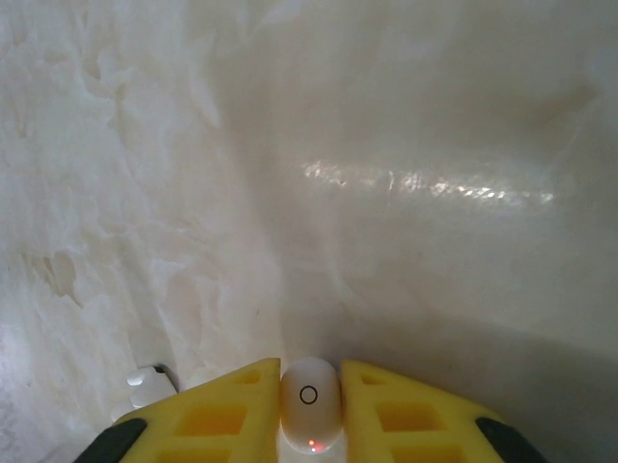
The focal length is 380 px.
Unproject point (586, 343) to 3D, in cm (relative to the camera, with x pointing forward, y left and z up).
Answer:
(6.4, -4.7, -1.8)

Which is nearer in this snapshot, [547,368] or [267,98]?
[547,368]

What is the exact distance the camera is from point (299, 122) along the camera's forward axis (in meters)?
0.092

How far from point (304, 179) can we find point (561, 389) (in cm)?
6.7

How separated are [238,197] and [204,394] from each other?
2.16 inches

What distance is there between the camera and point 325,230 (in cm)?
9.2

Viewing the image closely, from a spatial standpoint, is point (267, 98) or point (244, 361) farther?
point (244, 361)

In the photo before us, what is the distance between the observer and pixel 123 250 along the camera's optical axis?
0.502 feet

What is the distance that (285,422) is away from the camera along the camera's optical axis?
90 mm

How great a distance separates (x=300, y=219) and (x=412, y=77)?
4.1 centimetres

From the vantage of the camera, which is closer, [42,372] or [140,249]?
[140,249]

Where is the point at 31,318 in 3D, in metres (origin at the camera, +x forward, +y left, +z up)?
(0.238, 0.176, -0.053)

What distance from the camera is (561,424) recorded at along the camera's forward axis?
0.068 m

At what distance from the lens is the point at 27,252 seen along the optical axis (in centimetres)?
22.3

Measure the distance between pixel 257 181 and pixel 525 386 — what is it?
0.252 feet

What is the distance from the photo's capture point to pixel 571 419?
6.7 cm

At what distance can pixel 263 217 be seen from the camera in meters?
0.104
